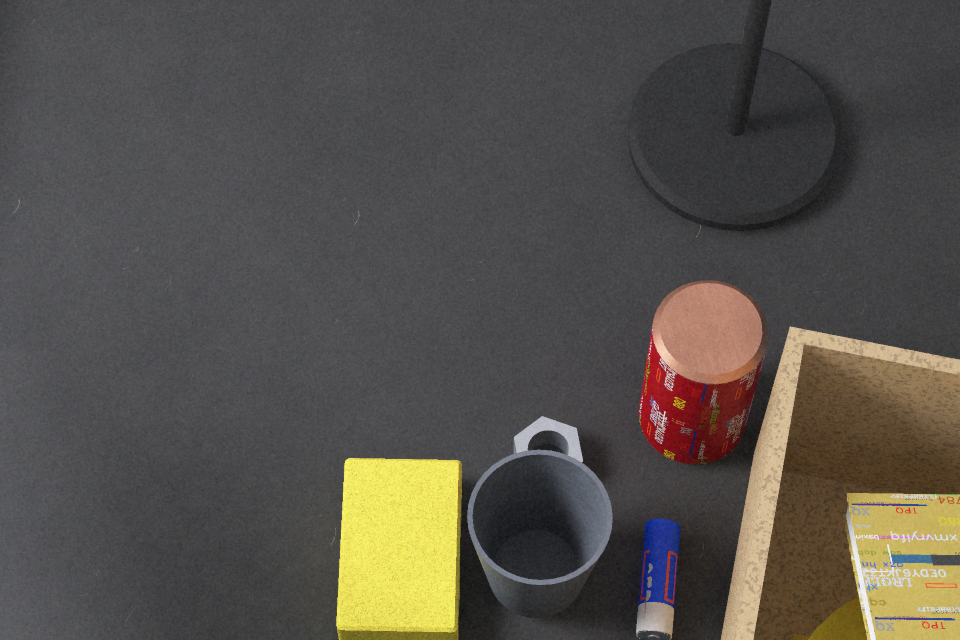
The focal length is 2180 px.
Operator: From where this photo was taken, how far away is the can near <702, 371> (meters)? Leave out the unit.
Robot: 1.22
Operator: Say the depth of the cup near <539, 529>. (in meters) Leave out the unit.
Robot: 1.30
Operator: Find the distance between the battery near <658, 580> and the camera. (in meters) Leave out the unit.
Robot: 1.27
Operator: What depth would a depth sensor at the camera report for point <655, 135> (meters)? Leave out the unit.
Robot: 1.41
Operator: What's the z-distance of point <843, 463> from the camera (meters)? Leave out the unit.
Robot: 1.29
Operator: Give me the range from the camera to point <848, 6>. (in meters) Leave out the unit.
Robot: 1.48
